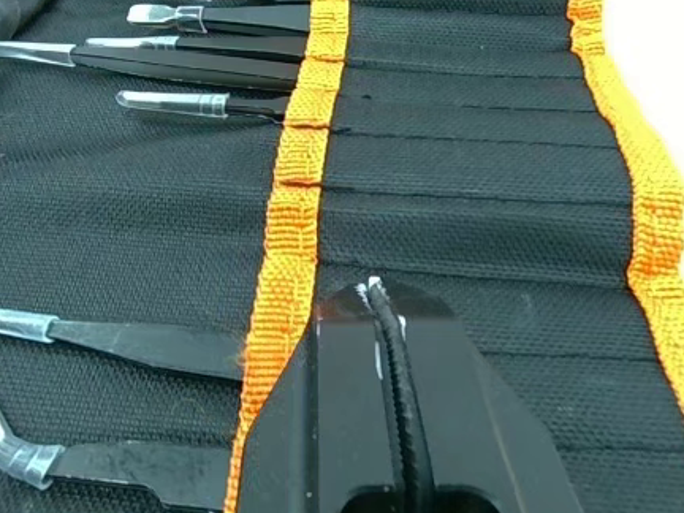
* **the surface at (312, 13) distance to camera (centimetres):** 16.2
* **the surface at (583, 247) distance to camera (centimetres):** 11.6
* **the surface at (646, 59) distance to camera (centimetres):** 15.8
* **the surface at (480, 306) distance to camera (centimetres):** 11.0
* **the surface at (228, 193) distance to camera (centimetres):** 12.5
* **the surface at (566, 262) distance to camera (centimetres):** 11.6
